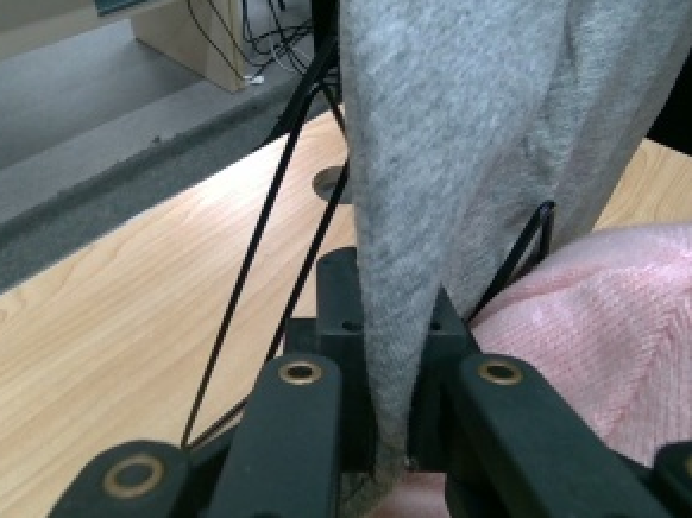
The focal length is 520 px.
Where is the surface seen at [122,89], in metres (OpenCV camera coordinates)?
(-0.706, -0.537, 1.589)

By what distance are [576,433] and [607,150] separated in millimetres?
106

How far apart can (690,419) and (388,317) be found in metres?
0.06

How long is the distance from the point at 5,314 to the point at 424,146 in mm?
344

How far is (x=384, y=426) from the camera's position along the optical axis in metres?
0.08

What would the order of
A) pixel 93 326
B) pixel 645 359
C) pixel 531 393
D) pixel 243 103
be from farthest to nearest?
pixel 243 103
pixel 93 326
pixel 645 359
pixel 531 393

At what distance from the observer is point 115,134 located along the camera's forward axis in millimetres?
1429

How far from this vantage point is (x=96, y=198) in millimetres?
1252

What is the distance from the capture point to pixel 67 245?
1141 millimetres

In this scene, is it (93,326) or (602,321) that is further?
(93,326)

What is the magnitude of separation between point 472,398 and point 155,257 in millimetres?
332

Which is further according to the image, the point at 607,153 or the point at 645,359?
the point at 607,153

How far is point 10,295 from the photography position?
331 millimetres

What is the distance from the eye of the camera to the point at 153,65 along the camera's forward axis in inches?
67.14

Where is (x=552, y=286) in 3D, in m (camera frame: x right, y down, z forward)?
(0.048, 0.006, 0.122)

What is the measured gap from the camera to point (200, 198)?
0.41 m

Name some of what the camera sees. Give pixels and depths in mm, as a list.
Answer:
- fabric (431, 179): 72 mm

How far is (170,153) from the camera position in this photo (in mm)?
1390
